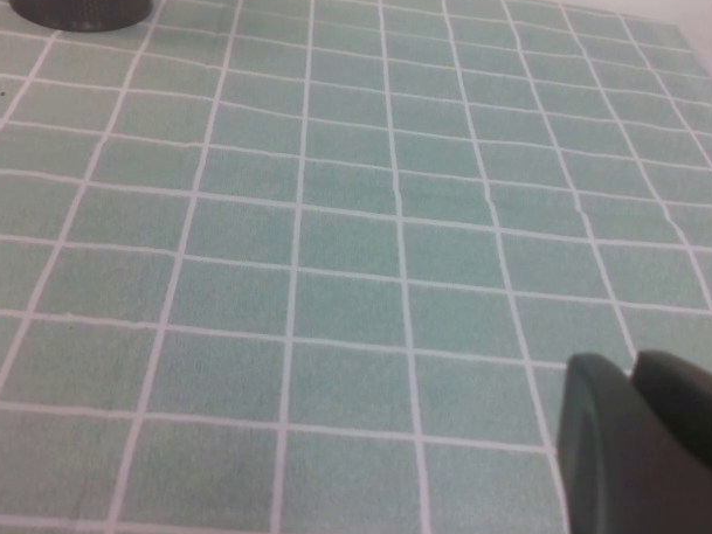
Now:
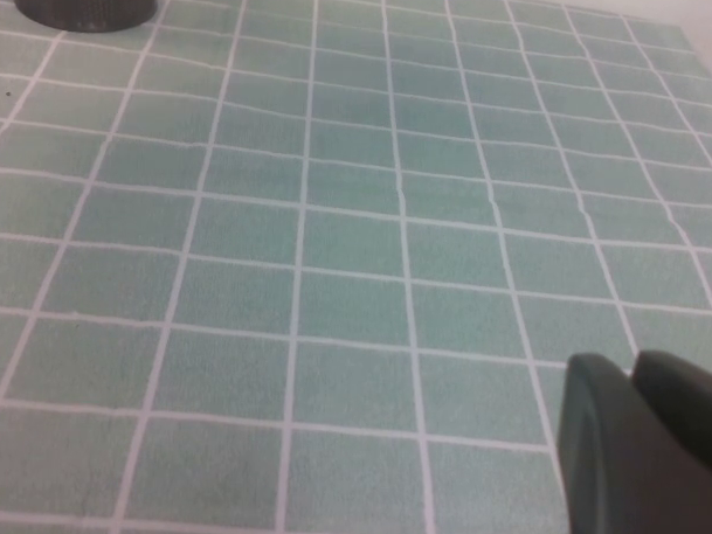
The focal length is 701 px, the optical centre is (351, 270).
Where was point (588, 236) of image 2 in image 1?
[585, 236]
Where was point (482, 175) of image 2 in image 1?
[479, 175]
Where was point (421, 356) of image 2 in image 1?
[417, 357]
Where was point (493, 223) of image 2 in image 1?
[490, 223]
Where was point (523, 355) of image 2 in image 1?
[520, 356]
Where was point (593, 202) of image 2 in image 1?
[590, 202]
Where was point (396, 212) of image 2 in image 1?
[393, 211]
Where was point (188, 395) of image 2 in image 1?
[183, 397]
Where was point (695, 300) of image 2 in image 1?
[692, 300]
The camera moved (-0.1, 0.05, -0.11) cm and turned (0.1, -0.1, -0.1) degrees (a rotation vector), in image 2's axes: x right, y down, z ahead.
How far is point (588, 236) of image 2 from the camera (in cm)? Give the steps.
Same point in image 1: (585, 236)
Lens distortion: small
Corrected for the turn = (585, 236) rotated by (-0.1, 0.1, 0.1) degrees = (586, 238)
Shift in x = 586 − 588 = -2 px, too small to triangulate
Estimated depth ≈ 34.0 cm
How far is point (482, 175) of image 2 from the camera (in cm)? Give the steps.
Same point in image 1: (479, 175)
Lens distortion: small
Corrected for the turn = (479, 175) rotated by (-0.1, 0.1, 0.1) degrees = (480, 176)
Shift in x = 480 − 482 = -2 px, too small to triangulate
Estimated depth ≈ 36.3 cm
